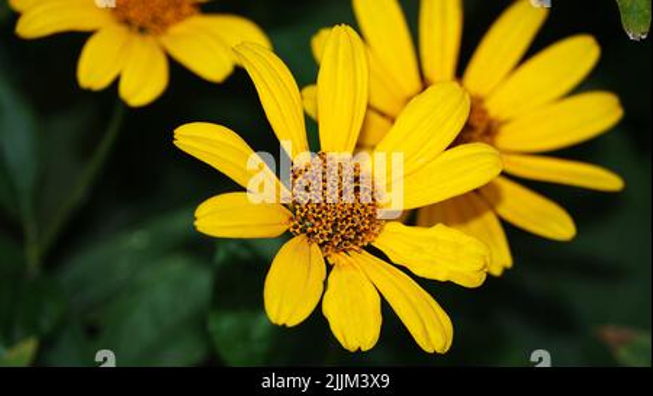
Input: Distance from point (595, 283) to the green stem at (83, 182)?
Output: 5.2 inches
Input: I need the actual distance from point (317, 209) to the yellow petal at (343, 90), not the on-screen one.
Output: 0.9 inches
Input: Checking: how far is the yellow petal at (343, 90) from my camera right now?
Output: 11.8 inches
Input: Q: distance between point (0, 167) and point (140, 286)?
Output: 1.8 inches
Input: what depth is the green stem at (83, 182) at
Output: 13.7 inches
